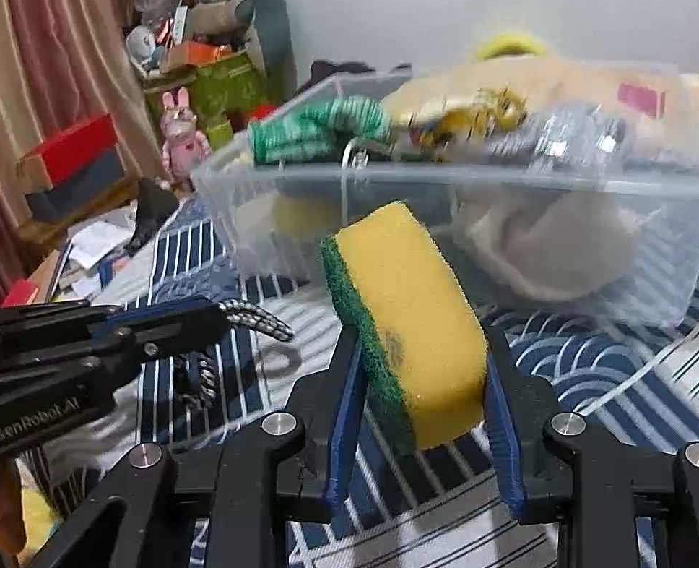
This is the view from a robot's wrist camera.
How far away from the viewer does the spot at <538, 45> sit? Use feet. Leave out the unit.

4.1

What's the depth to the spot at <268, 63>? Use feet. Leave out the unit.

5.1

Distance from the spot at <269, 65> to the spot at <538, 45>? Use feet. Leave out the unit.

3.3

